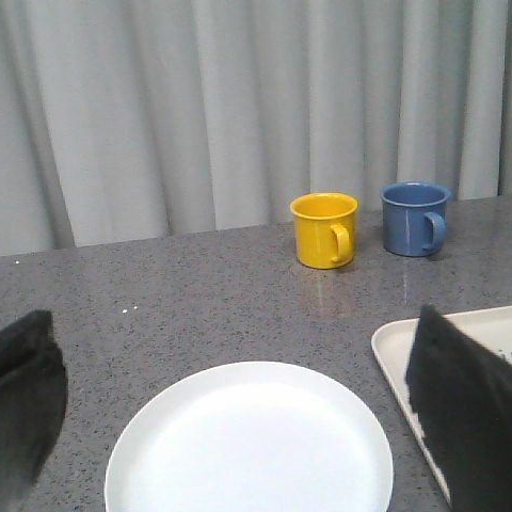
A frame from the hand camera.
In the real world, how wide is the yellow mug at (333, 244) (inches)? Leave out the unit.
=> 2.6
